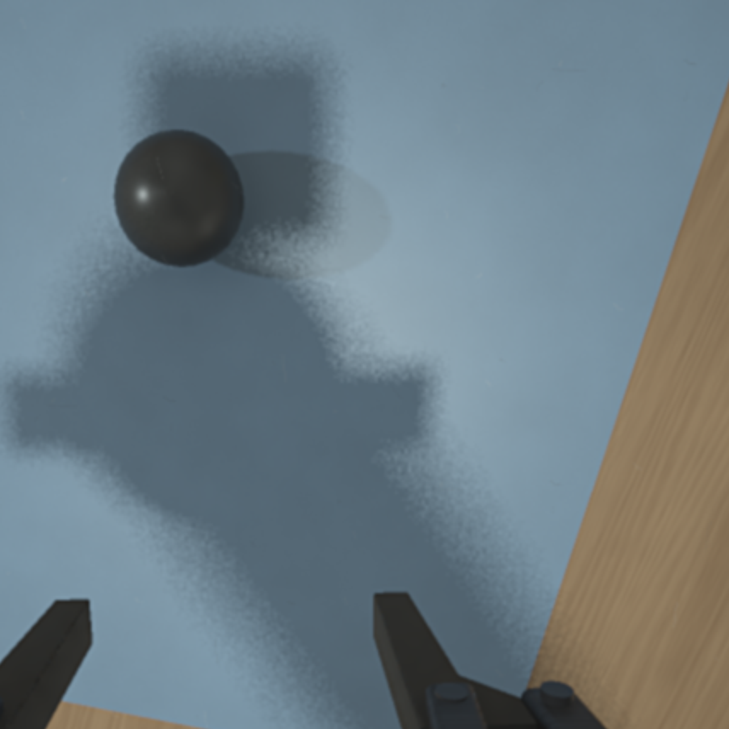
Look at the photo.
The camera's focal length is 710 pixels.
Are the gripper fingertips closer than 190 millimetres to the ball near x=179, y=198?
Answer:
Yes.
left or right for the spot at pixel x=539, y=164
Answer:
Right.
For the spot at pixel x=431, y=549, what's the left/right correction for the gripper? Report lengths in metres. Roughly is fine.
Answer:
Right 0.07 metres.
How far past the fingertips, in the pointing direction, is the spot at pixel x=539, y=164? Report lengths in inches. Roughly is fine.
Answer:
5 inches.
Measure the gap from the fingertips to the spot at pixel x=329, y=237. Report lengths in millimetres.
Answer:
161 millimetres.
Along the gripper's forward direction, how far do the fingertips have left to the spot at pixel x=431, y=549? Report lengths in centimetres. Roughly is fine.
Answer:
13 centimetres.
